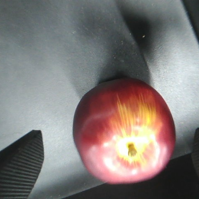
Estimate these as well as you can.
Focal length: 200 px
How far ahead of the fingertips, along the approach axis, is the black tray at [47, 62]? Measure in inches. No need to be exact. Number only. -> 3
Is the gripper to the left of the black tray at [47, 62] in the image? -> No
